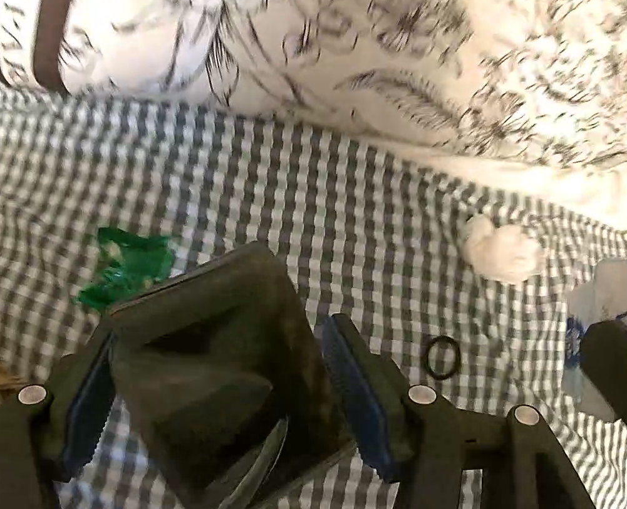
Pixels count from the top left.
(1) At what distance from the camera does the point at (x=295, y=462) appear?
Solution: 118 millimetres.
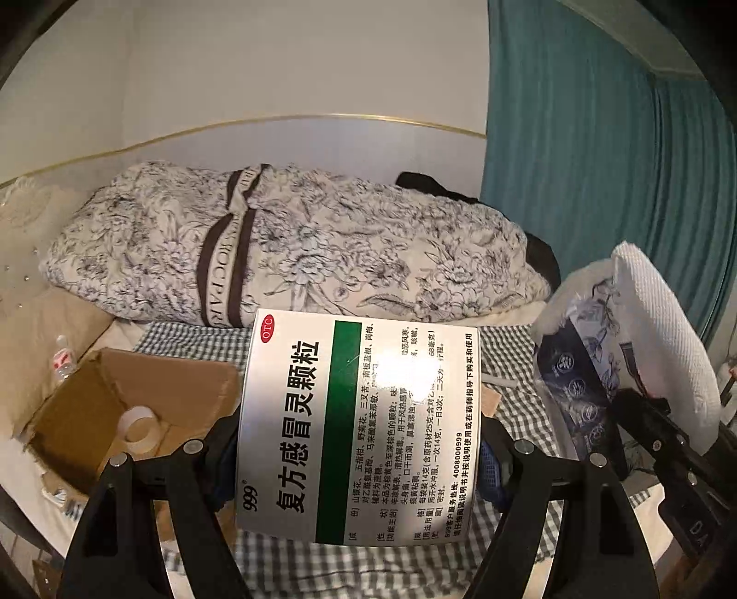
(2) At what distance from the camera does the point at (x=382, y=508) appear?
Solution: 76 millimetres.
